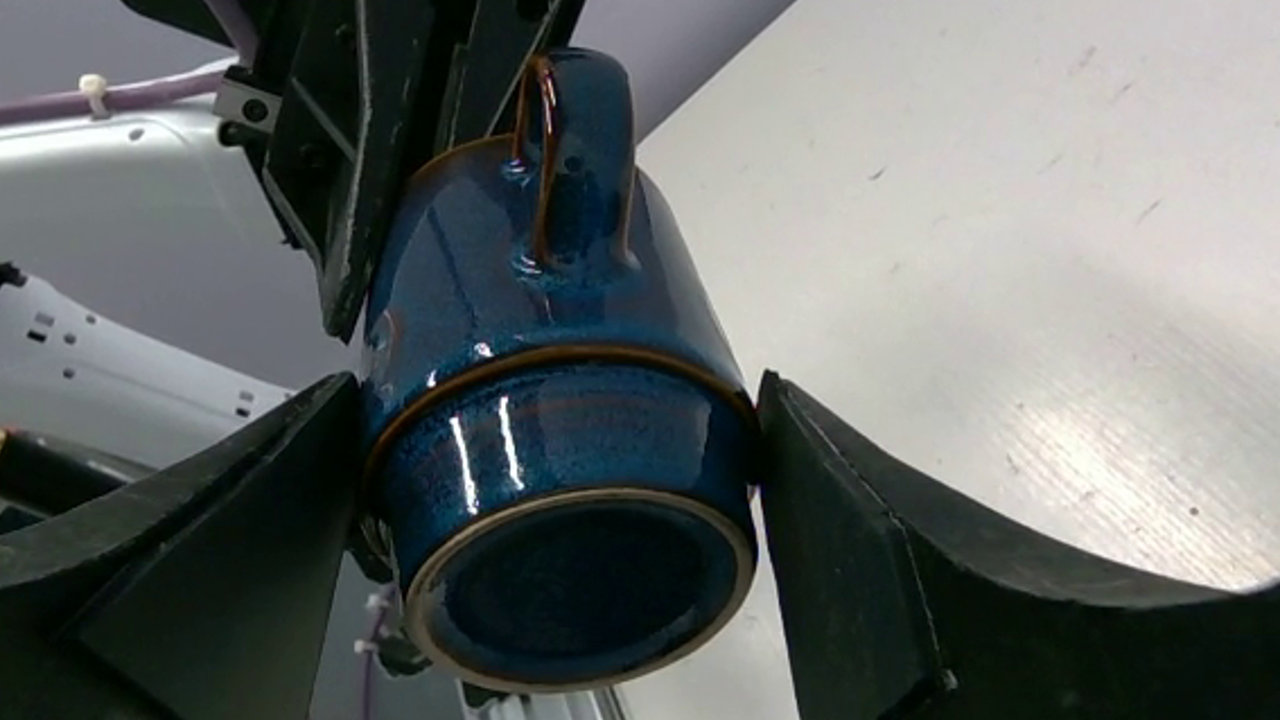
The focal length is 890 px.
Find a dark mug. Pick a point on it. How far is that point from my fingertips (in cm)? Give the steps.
Where the fingertips would meet: at (557, 396), depth: about 14.9 cm
Dark mug: at (563, 436), depth: about 11.5 cm
Forward = object depth - fingertip depth = 11.5 - 14.9 = -3.4 cm
Right of the fingertips: about 0.2 cm
Down from the fingertips: about 0.1 cm
Distance = sqrt(forward^2 + right^2 + down^2) = sqrt((-3.4)^2 + 0.2^2 + 0.1^2) = 3.4 cm
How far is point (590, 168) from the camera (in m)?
0.130
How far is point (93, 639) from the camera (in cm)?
6.9
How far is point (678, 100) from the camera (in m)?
0.807
